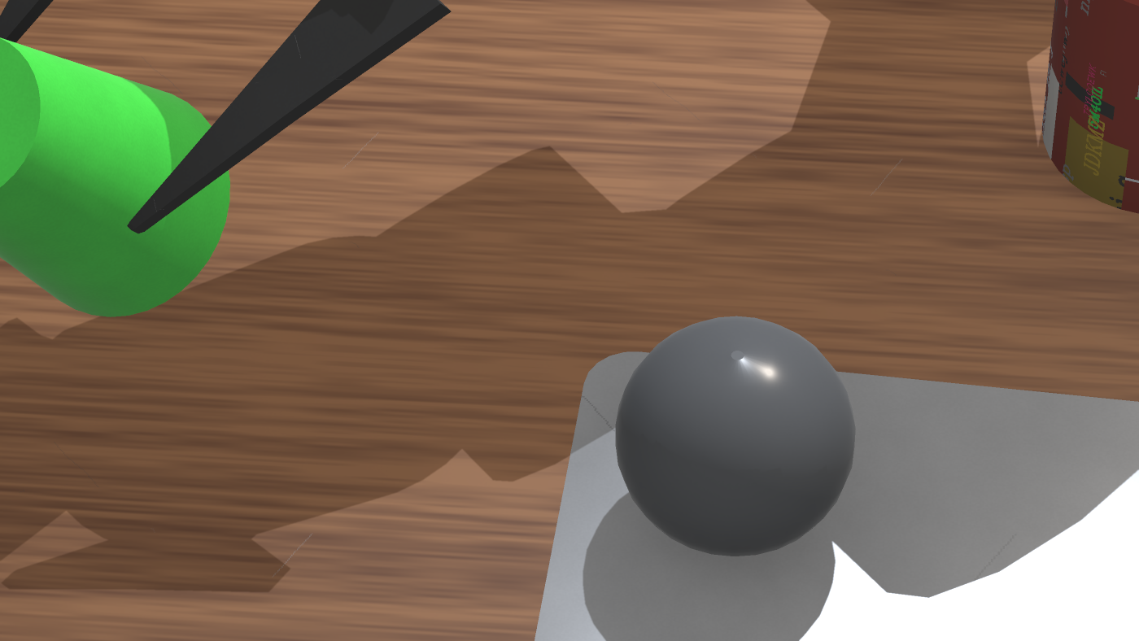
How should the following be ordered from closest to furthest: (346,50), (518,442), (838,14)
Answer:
(346,50) < (518,442) < (838,14)

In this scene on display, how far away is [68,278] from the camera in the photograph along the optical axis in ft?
3.659

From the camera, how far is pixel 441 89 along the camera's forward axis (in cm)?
125.9

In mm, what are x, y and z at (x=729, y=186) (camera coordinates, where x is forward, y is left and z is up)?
(1228, -49, 41)

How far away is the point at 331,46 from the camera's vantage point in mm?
1081

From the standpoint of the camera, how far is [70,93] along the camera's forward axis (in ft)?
3.525

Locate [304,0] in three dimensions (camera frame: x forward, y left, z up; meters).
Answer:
(1.288, 0.085, 0.103)

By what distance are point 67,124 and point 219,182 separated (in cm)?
7.6

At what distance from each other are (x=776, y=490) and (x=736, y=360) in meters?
0.037

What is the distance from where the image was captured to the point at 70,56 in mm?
1271

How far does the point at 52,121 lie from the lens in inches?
41.84

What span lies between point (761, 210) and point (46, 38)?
238mm

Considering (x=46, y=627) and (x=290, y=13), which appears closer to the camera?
(x=46, y=627)

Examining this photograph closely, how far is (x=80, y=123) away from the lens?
1.075 meters

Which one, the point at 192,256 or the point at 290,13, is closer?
the point at 192,256

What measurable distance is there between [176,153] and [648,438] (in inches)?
6.10

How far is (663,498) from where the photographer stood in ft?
3.588

